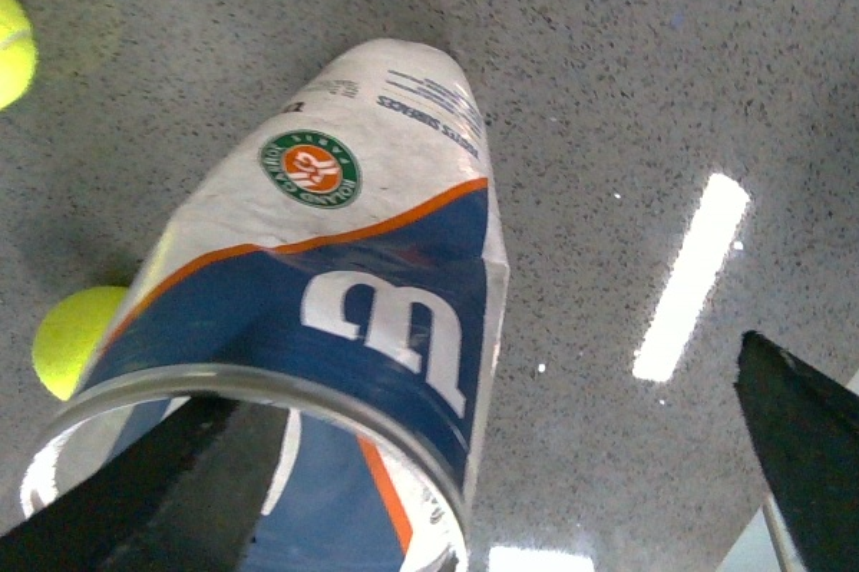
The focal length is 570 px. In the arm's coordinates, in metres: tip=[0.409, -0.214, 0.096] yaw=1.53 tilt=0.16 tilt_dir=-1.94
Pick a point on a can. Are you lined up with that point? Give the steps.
Can: pixel (337, 359)
Where the gripper would land: (535, 102)
Offset right in the image: about -0.025 m
Offset up in the image: about 0.009 m, after correcting for the viewing angle (in raw pixels, the point is below the landing spot)
Image right, in the arm's axes = (cos(yaw), sin(yaw)) = (cos(1.53), sin(1.53)) = (0.041, 0.999)
Image up, in the arm's axes = (-sin(yaw), cos(yaw)) = (-0.999, 0.041)
Move = offset right * image right + offset up * image up = -0.025 * (0.041, 0.999) + 0.009 * (-0.999, 0.041) = (-0.010, -0.025) m
Goal = tip + move = (0.409, -0.214) + (-0.010, -0.025) = (0.399, -0.239) m
Length of the move = sqrt((-0.010)^2 + (-0.025)^2) = 0.027 m
Lined up (within 0.02 m)? 0.027 >= 0.02, so no
